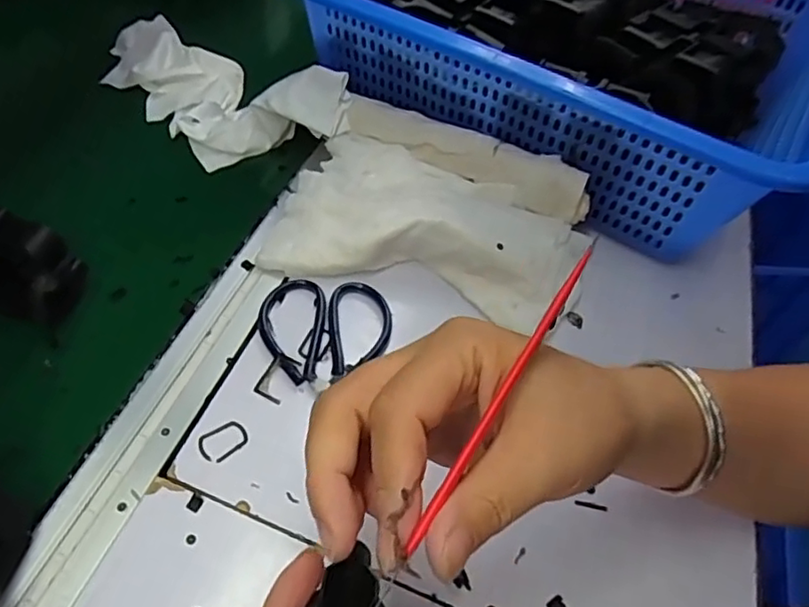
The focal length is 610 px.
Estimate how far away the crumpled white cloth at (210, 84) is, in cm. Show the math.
Edge pixels: (114, 55), (347, 128)
Real size ~ 20.9 cm
Size in pixels = sqrt((347 - 114)**2 + (128 - 55)**2) = 244 px
Distance = focal length * real size / size in pixels = 610 * 20.9 / 244 = 52.2 cm
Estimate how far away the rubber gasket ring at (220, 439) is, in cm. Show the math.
Edge pixels: (199, 454), (246, 430)
Real size ~ 2.9 cm
Size in pixels = sqrt((246 - 199)**2 + (454 - 430)**2) = 53 px
Distance = focal length * real size / size in pixels = 610 * 2.9 / 53 = 33.4 cm
